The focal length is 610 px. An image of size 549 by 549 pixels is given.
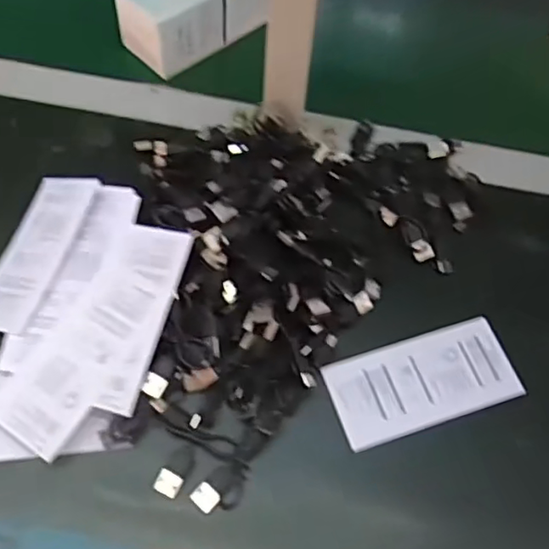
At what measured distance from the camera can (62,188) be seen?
17.42 inches

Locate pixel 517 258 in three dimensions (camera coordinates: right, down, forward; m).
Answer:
(0.174, -0.011, 0.442)

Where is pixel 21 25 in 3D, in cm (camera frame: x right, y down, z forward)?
(-27.9, -27.6, 67.5)

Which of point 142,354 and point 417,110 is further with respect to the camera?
point 417,110

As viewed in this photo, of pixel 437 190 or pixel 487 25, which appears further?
pixel 487 25

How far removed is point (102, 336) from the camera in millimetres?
381

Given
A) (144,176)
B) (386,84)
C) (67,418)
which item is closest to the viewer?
(67,418)

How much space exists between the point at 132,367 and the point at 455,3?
112.4cm

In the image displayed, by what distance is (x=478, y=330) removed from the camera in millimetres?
417

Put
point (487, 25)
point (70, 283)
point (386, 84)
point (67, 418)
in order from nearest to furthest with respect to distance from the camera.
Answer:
point (67, 418) < point (70, 283) < point (487, 25) < point (386, 84)

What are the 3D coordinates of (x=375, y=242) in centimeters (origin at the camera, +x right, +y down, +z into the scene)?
(7.2, -2.3, 43.9)

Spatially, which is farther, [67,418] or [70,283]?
[70,283]

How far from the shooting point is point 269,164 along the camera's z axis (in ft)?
1.415

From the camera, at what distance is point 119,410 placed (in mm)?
361

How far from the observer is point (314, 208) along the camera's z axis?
44.2cm

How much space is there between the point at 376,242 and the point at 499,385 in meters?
0.126

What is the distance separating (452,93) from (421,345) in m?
1.084

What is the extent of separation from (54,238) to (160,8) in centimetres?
21.4

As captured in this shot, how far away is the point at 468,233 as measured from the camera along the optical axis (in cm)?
45.0

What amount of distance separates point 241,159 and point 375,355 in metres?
0.166

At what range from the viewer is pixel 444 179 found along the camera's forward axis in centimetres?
46.3

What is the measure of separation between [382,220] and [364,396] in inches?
5.24

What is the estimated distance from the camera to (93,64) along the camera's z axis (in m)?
0.705
